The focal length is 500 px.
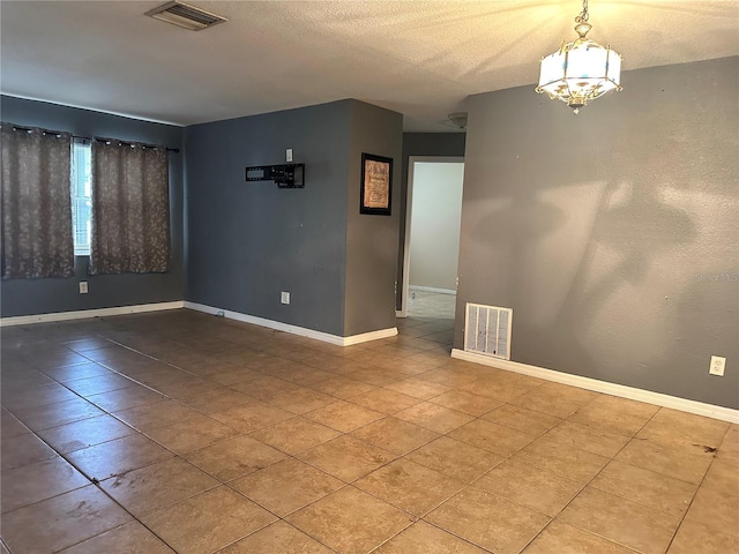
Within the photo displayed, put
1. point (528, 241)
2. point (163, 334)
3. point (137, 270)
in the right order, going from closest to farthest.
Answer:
point (528, 241) < point (163, 334) < point (137, 270)

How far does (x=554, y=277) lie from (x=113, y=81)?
12.7 ft

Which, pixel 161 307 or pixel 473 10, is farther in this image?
pixel 161 307

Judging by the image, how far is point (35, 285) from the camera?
16.7 feet

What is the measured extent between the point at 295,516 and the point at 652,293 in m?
2.71

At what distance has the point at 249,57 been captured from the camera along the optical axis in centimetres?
331

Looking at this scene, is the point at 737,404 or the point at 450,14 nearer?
the point at 450,14

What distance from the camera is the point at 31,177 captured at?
4926 mm

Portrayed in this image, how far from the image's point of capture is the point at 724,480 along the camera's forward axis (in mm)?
2346

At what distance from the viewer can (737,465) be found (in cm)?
250

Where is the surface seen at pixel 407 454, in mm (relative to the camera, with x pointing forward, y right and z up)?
(2506, 190, -897)

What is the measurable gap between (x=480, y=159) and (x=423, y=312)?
9.56 feet

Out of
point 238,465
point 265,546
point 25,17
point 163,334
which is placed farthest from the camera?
point 163,334

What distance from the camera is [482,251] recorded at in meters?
4.12

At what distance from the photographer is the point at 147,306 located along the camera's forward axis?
602 centimetres

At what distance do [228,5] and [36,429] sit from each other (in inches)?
95.8

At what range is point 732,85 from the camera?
3006 mm

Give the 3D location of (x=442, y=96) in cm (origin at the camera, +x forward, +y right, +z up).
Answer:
(419, 62, 153)

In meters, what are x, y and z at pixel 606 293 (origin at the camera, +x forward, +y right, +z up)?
(3.49, 1.67, -0.12)

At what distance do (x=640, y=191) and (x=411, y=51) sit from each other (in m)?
1.78

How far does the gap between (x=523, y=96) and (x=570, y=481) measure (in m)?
2.81

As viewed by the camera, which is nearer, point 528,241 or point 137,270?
point 528,241

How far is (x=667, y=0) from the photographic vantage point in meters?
2.30
